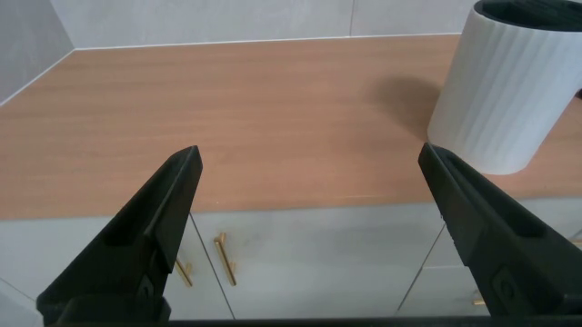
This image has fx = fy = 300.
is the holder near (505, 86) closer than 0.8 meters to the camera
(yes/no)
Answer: yes
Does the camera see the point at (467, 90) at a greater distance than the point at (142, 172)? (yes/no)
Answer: no
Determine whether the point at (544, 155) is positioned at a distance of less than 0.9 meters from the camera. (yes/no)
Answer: yes
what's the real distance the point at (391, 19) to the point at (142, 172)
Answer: 0.762 meters
